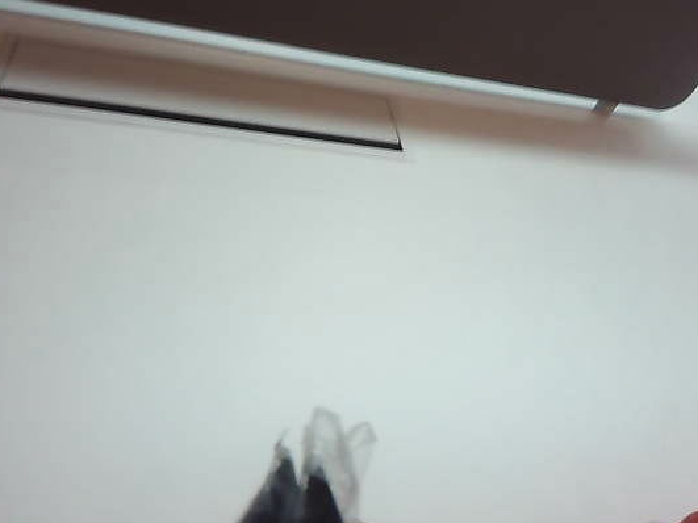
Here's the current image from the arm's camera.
How far back from the lens is the spot at pixel x=5, y=489?
31.9 cm
I'd like the distance from the camera to the spot at pixel x=447, y=338.
46.6 cm
How far is the spot at pixel x=492, y=432 from where the picture was taken?
42.1 cm
Is the gap between the camera and the spot at pixel x=547, y=25 smaller than 40 cm? True or false?
false
So which is further, the spot at pixel x=92, y=326 or the spot at pixel x=672, y=298?
the spot at pixel x=672, y=298
If I'm looking through this camera, how far away is the spot at pixel x=51, y=7?
60.2 cm
Any idea how far the spot at pixel x=447, y=338 is from the spot at pixel x=92, y=326?
25.5 cm
Estimate the real-world distance between the spot at pixel x=672, y=298 and the spot at pixel x=51, y=7.
67.8 cm
